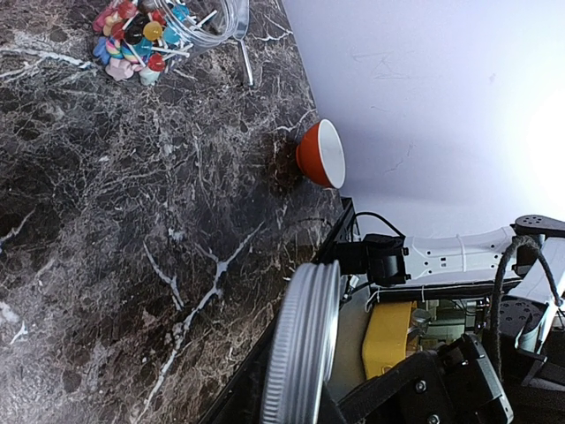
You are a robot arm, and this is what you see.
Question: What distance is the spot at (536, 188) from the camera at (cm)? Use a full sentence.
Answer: The camera is separated from the spot at (536, 188) by 53.4 cm.

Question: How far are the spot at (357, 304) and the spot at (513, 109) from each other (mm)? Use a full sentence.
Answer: The distance of the spot at (357, 304) from the spot at (513, 109) is about 586 mm.

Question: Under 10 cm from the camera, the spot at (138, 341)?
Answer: No.

